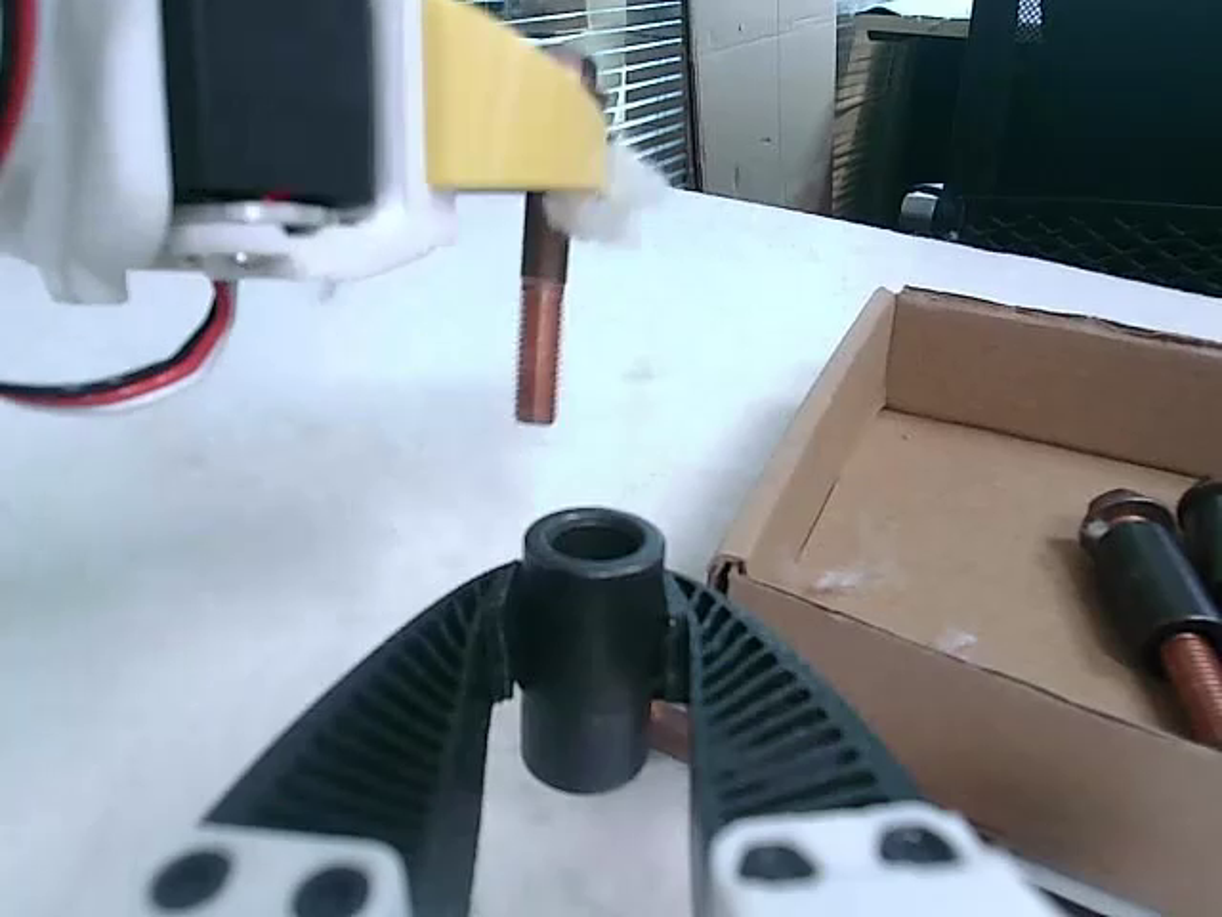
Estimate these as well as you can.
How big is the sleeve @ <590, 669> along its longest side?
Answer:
4.0 cm
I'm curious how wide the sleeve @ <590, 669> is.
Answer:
2.2 cm
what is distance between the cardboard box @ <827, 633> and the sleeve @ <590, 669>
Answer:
5.0 cm
